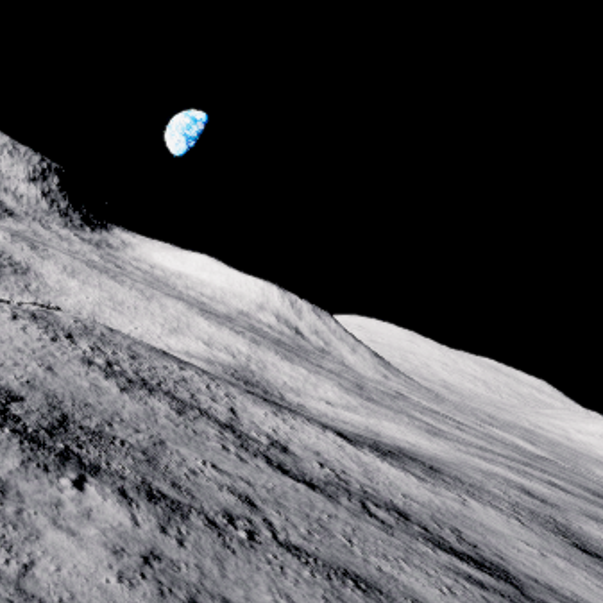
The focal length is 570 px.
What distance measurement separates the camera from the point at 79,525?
13.7 metres

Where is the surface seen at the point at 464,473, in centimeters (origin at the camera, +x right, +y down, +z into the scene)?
(1754, 1943, 6362)

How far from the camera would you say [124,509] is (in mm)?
15885

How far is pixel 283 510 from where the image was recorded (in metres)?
22.3

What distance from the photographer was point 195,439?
29399 millimetres

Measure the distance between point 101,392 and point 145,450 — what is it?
8578mm

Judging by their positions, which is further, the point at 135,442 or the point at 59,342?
the point at 59,342

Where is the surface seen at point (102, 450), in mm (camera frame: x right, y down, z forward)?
(-7678, 5843, 20847)

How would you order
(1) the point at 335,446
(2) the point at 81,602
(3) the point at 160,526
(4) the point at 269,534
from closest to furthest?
(2) the point at 81,602
(3) the point at 160,526
(4) the point at 269,534
(1) the point at 335,446

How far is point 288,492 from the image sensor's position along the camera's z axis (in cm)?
2568

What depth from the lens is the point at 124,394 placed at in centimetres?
3252

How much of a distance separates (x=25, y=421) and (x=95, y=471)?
15.2ft

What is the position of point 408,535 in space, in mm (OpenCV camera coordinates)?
(4975, 11337, 26912)

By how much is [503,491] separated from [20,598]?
57.0 m

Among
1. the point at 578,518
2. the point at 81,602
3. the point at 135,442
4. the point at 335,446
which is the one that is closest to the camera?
the point at 81,602

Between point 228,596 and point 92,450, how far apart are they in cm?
954

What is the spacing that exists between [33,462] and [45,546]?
17.8 ft

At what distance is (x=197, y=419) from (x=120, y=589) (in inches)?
898

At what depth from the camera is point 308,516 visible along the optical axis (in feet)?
75.5

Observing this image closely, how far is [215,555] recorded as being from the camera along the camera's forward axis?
15179 millimetres

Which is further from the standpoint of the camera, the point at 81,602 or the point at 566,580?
the point at 566,580

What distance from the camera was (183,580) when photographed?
1299cm

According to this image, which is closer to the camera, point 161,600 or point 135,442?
point 161,600
